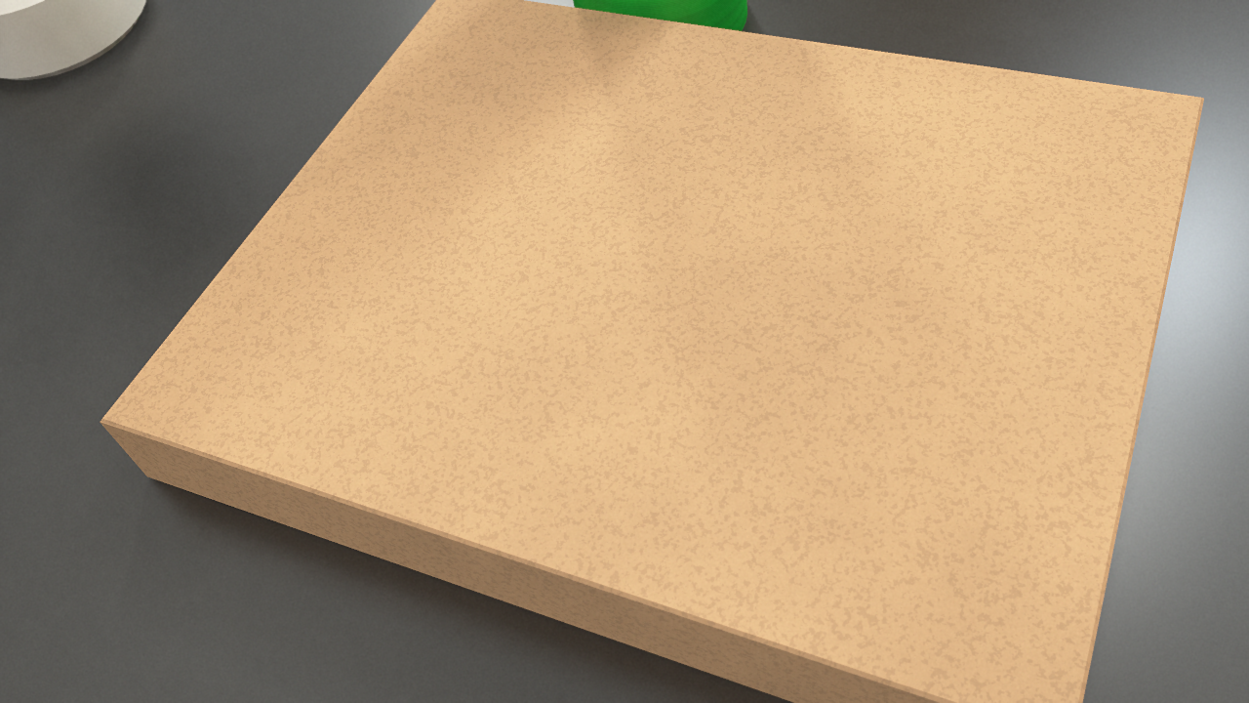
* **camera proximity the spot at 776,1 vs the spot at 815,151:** the spot at 815,151
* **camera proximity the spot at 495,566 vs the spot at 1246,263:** the spot at 495,566
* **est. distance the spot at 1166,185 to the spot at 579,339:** 0.153 metres
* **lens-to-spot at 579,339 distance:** 0.290 metres
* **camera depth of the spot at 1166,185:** 0.294 metres
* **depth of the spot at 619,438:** 0.269 metres
